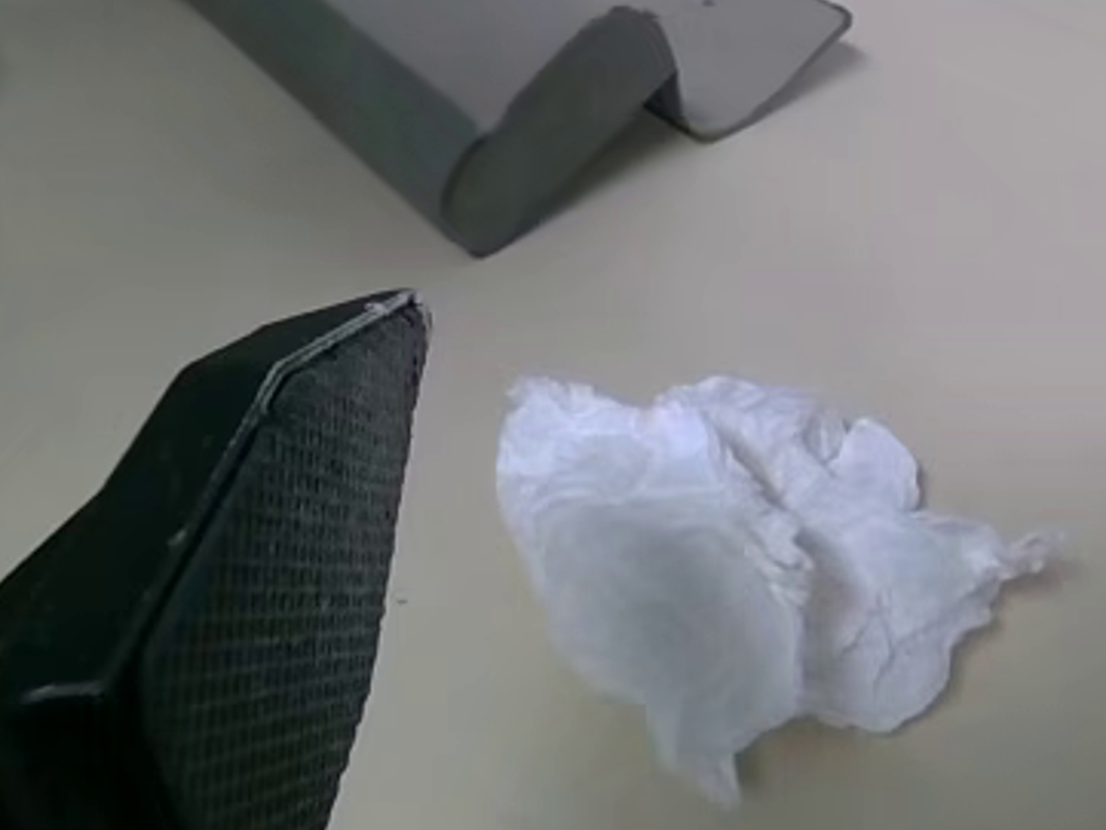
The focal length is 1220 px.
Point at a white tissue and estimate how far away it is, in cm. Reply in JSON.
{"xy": [736, 562], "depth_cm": 16.0}
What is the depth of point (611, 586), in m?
0.16
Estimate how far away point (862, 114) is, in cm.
29.2
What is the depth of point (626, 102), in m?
0.26
